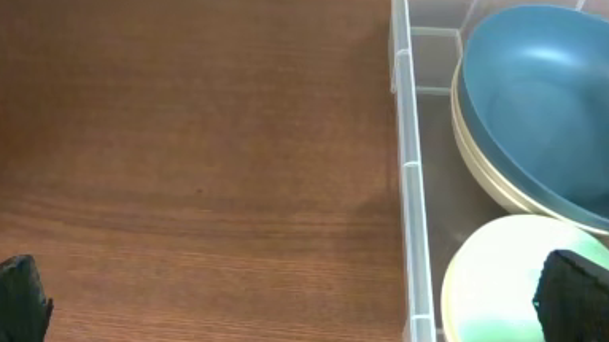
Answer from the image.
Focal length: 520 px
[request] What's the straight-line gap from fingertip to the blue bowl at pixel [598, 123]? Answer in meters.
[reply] 0.419
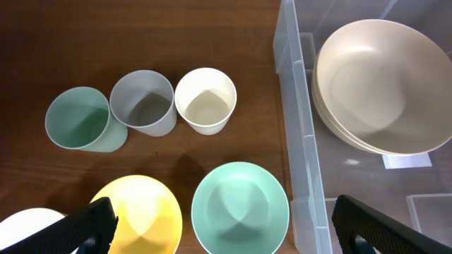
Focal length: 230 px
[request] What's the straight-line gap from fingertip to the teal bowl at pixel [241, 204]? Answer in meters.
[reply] 0.243
